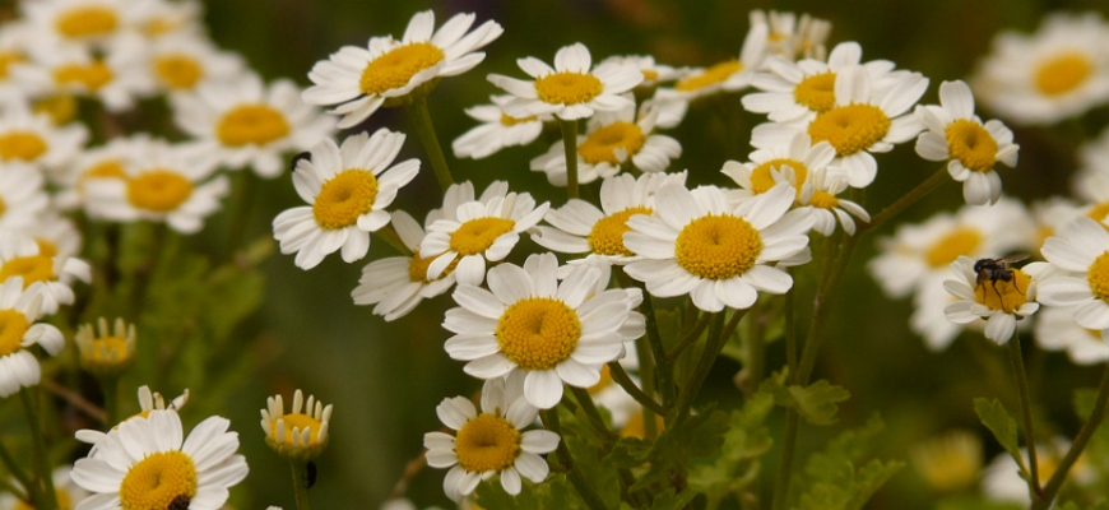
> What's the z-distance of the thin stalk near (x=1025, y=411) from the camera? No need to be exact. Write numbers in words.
one hundred seventy-eight millimetres
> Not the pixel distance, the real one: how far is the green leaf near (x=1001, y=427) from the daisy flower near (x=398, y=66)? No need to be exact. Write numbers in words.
seventy-eight millimetres
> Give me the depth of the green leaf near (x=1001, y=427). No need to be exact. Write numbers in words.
one hundred eighty millimetres
